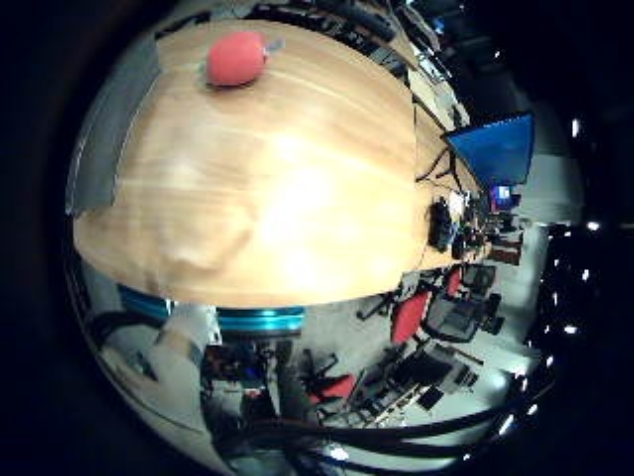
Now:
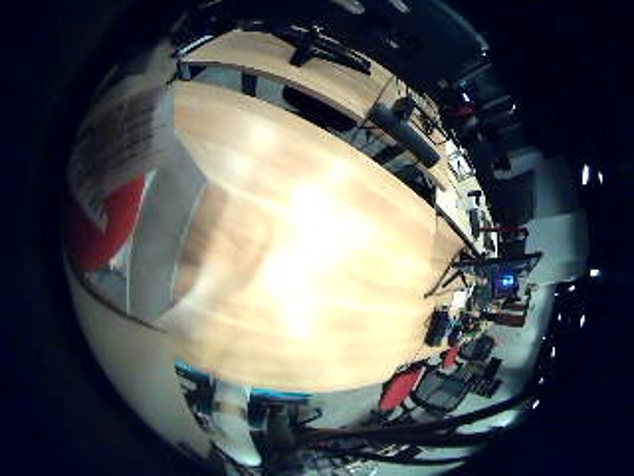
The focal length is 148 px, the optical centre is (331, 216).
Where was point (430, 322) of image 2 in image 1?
[431, 217]
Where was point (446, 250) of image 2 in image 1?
[432, 137]
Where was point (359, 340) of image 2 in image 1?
[341, 208]
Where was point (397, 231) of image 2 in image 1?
[362, 87]
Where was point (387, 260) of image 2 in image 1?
[355, 110]
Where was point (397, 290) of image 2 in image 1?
[377, 148]
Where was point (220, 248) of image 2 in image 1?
[164, 110]
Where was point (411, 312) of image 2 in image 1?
[403, 185]
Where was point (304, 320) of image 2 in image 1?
[252, 167]
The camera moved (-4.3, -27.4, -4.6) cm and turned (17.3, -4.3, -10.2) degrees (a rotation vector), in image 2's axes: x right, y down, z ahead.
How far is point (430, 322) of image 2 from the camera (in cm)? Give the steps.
Match in image 1: (431, 217)
Lens distortion: too large to triangulate
Estimated depth ≈ 53.5 cm
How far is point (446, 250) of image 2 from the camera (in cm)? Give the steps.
Match in image 1: (432, 137)
Lens distortion: too large to triangulate
Estimated depth ≈ 64.2 cm
